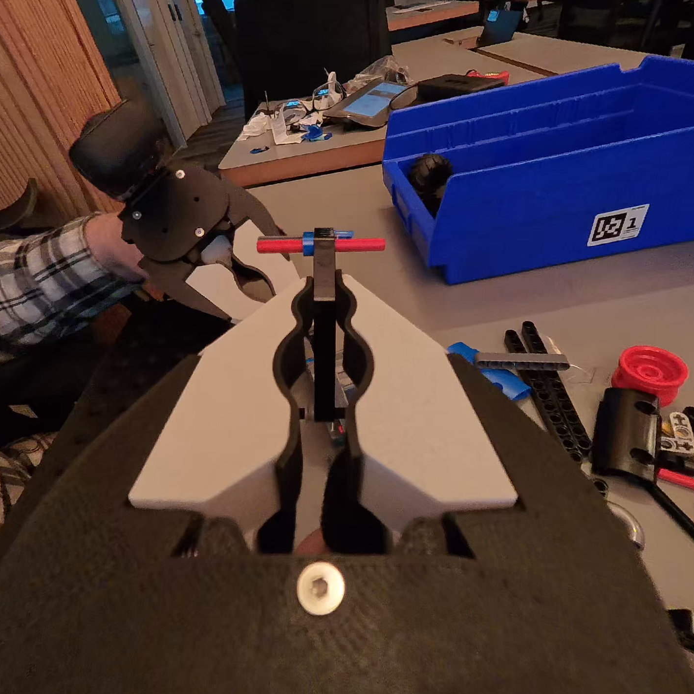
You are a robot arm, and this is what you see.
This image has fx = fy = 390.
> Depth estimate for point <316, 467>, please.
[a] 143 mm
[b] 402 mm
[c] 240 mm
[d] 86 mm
c
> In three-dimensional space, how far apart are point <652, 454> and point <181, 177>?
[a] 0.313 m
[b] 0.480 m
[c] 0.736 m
a
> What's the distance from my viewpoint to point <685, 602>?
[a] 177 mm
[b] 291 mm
a
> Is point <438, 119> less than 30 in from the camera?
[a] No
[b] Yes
b
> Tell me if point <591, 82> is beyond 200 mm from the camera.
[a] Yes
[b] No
a
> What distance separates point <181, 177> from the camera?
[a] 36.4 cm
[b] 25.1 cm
b
